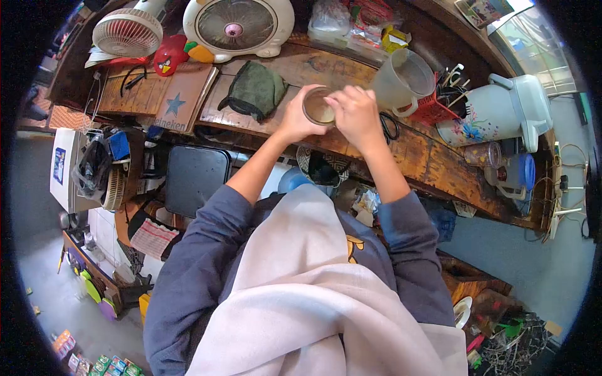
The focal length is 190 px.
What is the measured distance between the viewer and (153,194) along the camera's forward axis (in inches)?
32.32

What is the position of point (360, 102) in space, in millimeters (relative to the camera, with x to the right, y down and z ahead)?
(80, -135, 255)

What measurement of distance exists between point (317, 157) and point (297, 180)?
40.0 centimetres

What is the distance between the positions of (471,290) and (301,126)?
101.8 centimetres

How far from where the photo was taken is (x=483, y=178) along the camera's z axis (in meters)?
0.531

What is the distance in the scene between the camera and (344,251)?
242 millimetres

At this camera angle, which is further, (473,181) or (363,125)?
(473,181)

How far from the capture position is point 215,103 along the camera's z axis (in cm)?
43.1

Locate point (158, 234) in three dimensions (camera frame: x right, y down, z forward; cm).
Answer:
(-64.2, 17.7, 64.2)

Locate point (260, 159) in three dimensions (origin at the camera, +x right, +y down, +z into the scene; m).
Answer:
(-0.084, -0.063, 0.346)

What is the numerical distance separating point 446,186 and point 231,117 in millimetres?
683

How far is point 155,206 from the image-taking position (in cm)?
87.4

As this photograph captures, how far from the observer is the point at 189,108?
0.400 m

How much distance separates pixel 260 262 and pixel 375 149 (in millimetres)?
230

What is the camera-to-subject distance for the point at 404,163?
49.9 cm

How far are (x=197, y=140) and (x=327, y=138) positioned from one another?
746 mm

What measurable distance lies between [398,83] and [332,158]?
15.74 inches

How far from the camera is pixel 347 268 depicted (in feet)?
0.592

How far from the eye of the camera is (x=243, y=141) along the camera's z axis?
861 millimetres
